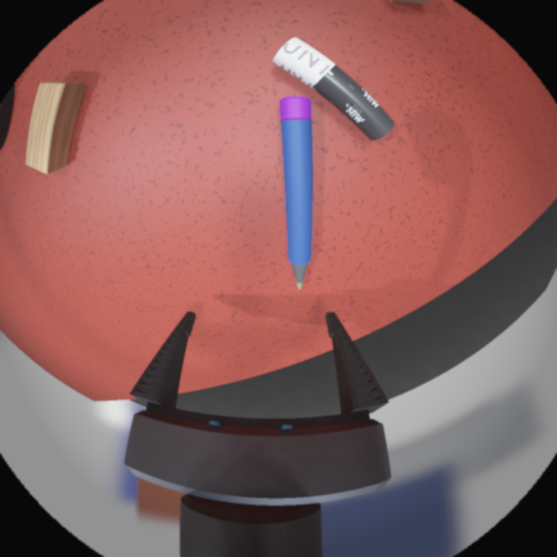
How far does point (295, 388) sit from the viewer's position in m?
1.99

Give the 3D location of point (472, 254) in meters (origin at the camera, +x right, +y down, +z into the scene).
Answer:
(0.206, -0.026, 0.146)

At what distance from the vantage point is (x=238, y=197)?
0.11 m

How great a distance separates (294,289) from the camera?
0.16 meters

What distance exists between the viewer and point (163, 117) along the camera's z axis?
7.4cm

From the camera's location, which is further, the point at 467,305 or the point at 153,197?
the point at 467,305

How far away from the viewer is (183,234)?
12.3 centimetres

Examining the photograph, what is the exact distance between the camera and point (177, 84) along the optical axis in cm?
6.3

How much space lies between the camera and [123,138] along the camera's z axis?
7.6cm

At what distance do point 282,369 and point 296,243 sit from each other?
1.72 metres

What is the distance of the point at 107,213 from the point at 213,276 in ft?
0.31

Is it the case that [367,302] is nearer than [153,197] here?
No

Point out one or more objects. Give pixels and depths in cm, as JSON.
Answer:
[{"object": "marker", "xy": [297, 180], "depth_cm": 9.2}, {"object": "battery", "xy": [334, 88], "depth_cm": 6.0}]

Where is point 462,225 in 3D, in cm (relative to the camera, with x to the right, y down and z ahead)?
(16.2, -4.7, 12.5)

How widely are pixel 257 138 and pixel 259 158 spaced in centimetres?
1.1

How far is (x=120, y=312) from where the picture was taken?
0.17m

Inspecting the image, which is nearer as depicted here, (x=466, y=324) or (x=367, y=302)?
(x=367, y=302)

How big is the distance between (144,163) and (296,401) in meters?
2.85
